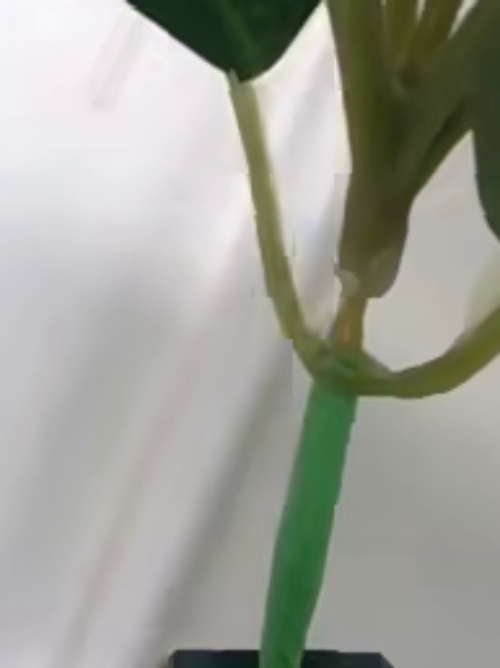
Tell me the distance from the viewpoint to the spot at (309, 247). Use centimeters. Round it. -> 29cm
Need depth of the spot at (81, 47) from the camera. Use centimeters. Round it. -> 29cm
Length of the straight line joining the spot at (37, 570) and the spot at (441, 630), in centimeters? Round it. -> 12cm
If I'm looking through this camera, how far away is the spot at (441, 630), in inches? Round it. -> 12in
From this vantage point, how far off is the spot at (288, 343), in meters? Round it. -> 0.30m
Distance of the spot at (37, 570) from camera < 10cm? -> No
